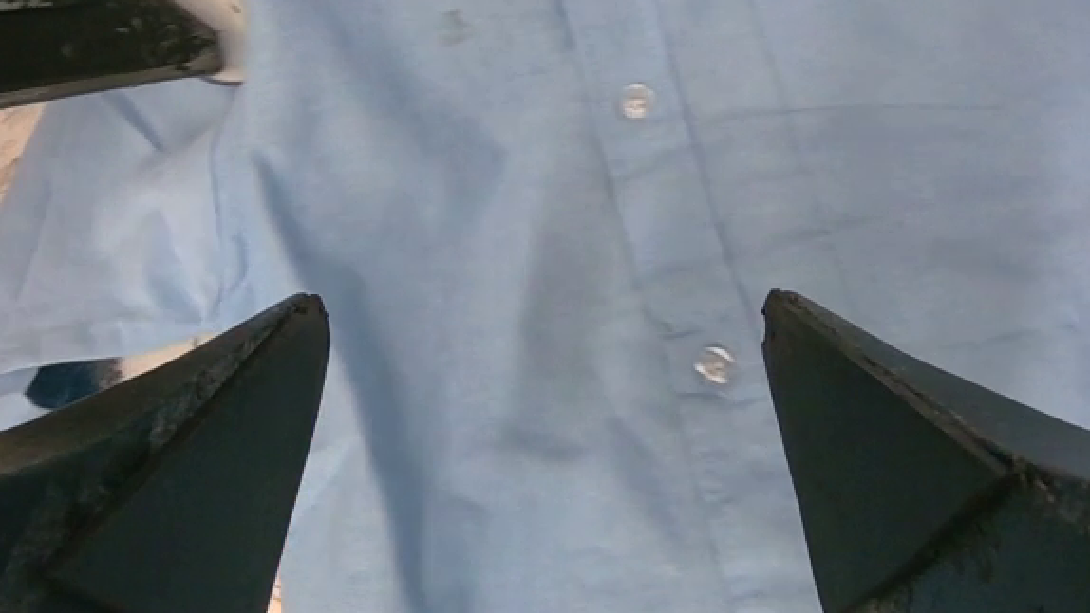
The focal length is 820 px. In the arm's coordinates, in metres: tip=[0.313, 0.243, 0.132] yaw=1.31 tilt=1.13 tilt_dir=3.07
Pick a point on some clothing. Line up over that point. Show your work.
Clothing: at (861, 33)
Going straight down, the gripper lands at: (693, 348)
Offset right in the picture: about 0.058 m
Offset up in the picture: about 0.097 m
Picture right, in the arm's axes = (cos(yaw), sin(yaw)) = (cos(1.31), sin(1.31)) = (0.258, 0.966)
Picture up, in the arm's axes = (-sin(yaw), cos(yaw)) = (-0.966, 0.258)
Move = offset right * picture right + offset up * picture up = 0.058 * (0.258, 0.966) + 0.097 * (-0.966, 0.258) = (-0.079, 0.081) m
New position = tip + move = (0.313, 0.243) + (-0.079, 0.081) = (0.234, 0.324) m
Distance to move = sqrt((-0.079)^2 + 0.081^2) = 0.113 m
Already lined up (within 0.02 m)? 0.113 >= 0.02, so no
